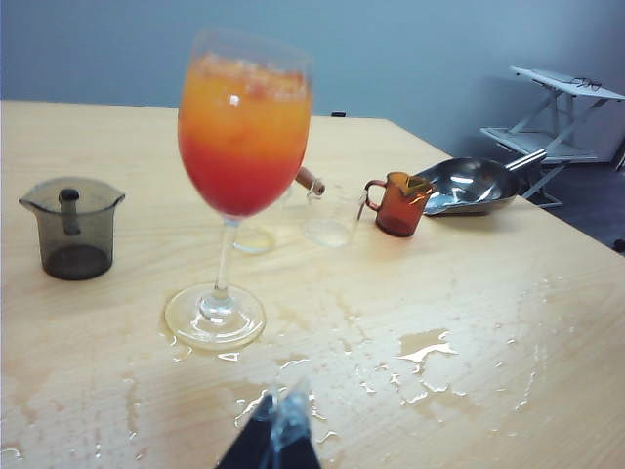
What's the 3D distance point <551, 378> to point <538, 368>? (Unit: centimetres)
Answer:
1.2 cm.
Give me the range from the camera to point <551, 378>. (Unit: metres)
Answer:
0.372 m.
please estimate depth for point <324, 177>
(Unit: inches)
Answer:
24.7 in.
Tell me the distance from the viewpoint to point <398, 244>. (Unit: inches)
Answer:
20.1 in.
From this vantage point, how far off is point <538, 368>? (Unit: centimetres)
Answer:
37.8 cm.
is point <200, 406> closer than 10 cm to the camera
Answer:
No.
